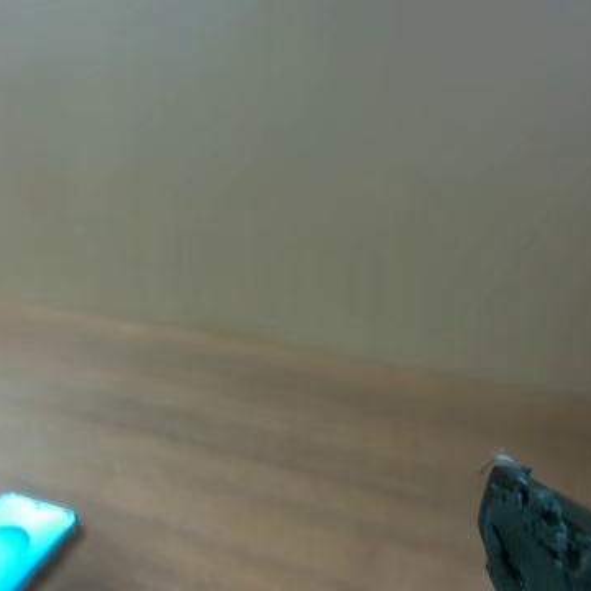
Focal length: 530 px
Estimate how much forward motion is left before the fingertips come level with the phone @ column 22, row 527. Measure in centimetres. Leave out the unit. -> 19.0
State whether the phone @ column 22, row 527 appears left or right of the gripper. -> left
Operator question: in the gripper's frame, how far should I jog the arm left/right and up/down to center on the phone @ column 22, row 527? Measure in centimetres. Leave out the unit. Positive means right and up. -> [-14.0, -22.4]
